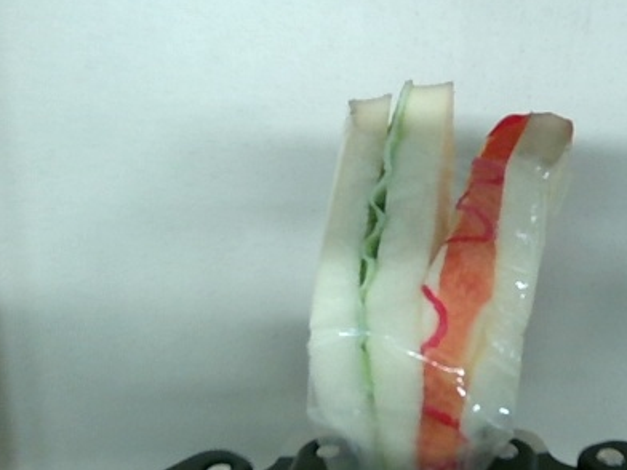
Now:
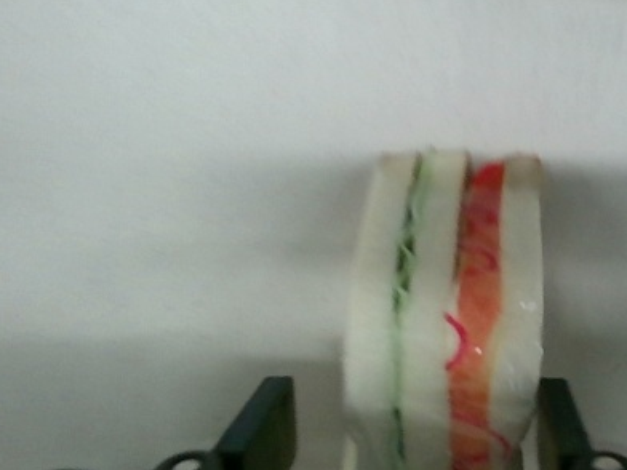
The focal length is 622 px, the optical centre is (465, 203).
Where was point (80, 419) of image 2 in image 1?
[167, 340]
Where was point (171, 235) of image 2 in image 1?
[236, 190]
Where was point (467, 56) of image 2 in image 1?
[468, 40]
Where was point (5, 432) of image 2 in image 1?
[108, 352]
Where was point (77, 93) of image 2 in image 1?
[158, 78]
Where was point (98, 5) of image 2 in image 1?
[173, 6]
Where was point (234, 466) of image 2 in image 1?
on the gripper
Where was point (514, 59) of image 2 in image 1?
[505, 41]
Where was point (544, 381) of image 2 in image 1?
on the gripper
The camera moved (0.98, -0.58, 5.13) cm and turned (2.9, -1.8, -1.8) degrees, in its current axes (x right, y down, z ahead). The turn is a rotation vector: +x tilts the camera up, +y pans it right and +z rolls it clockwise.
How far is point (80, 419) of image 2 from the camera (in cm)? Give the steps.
Same point in image 1: (167, 340)
Lens distortion: small
With the camera's turn undone = (167, 340) rotated by (-2.9, 1.8, 1.8) degrees = (183, 362)
Disparity in x = 183 − 80 = 103 px
Pixels from centre = 183 − 465 = -282 px
Depth = (focal length × move right − pixels from centre × move ahead) / disparity = (622 × 0.98 − (-282) × 5.13) / 103 = (609.56 − (-1446.66)) / 103 = 2056.22 / 103 = 20.0 cm
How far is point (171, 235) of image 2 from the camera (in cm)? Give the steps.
Same point in image 1: (236, 190)
Lens distortion: small
With the camera's turn undone = (236, 190) rotated by (-2.9, 1.8, 1.8) degrees = (258, 215)
Disparity in x = 258 − 171 = 87 px
Pixels from centre = 258 − 465 = -207 px
Depth = (focal length × move right − pixels from centre × move ahead) / disparity = (622 × 0.98 − (-207) × 5.13) / 87 = (609.56 − (-1061.91)) / 87 = 1671.47 / 87 = 19.2 cm
